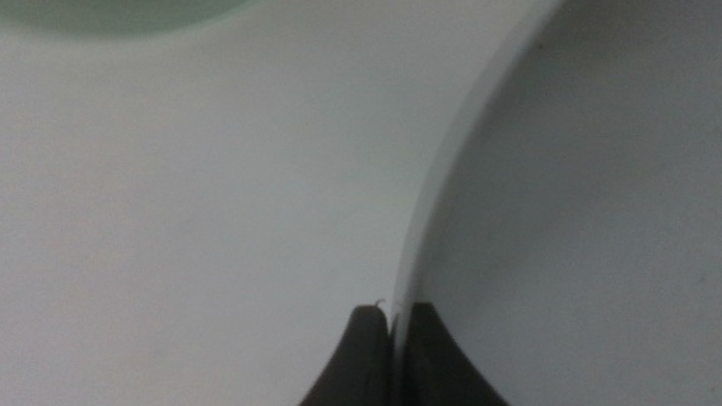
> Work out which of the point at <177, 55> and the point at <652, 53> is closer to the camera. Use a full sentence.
Looking at the point at <177, 55> and the point at <652, 53>, the camera sits closer to the point at <652, 53>.
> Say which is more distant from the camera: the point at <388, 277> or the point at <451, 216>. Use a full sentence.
Comparing how far the point at <388, 277> and the point at <451, 216> are from the camera, the farther is the point at <388, 277>.
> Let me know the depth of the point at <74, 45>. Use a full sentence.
The depth at the point at <74, 45> is 214 mm.
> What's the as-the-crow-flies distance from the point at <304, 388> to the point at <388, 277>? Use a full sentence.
The actual distance between the point at <304, 388> and the point at <388, 277> is close to 52 mm.
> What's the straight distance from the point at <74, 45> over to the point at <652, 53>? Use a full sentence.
A straight line from the point at <74, 45> to the point at <652, 53> would be 178 mm long.
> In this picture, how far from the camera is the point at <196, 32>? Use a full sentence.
Seen from the camera, the point at <196, 32> lies at a depth of 222 mm.
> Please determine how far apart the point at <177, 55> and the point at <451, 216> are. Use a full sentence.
Measured point to point, the point at <177, 55> and the point at <451, 216> are 133 mm apart.
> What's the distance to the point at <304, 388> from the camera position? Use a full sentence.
Along the camera's viewing axis, the point at <304, 388> is 242 mm out.
